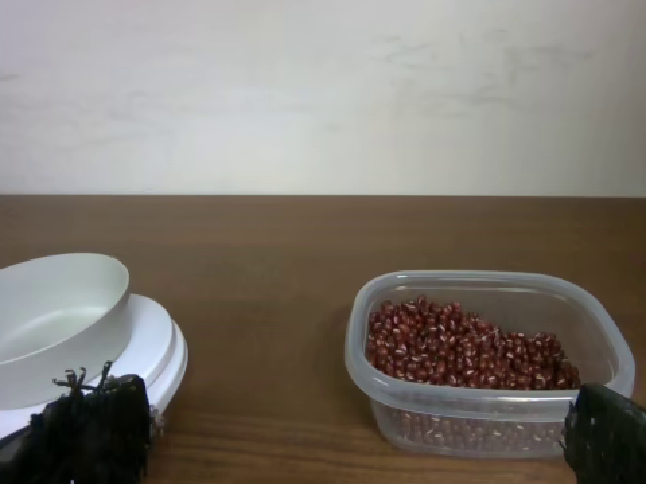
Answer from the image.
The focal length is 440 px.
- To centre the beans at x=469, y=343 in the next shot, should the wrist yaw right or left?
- Right.
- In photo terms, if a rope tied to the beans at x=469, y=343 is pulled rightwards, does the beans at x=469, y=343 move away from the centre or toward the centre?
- Away from the centre.
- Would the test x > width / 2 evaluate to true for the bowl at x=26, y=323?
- No.
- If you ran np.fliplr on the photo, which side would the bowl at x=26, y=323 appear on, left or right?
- Right.
